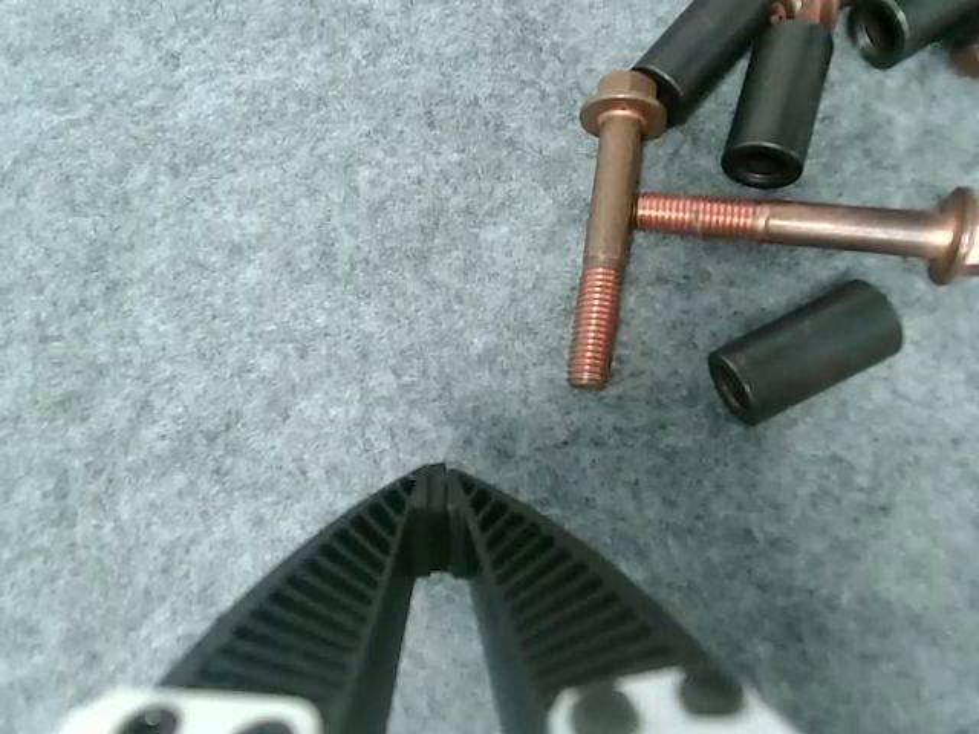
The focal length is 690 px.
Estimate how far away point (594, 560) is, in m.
0.099
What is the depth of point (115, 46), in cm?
21.2
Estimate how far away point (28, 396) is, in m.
0.184
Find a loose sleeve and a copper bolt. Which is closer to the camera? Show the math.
Loose sleeve: pixel (805, 350), depth ≈ 13.8 cm
Copper bolt: pixel (611, 231), depth ≈ 15.9 cm
Comparison: 13.8 < 15.9
Answer: loose sleeve
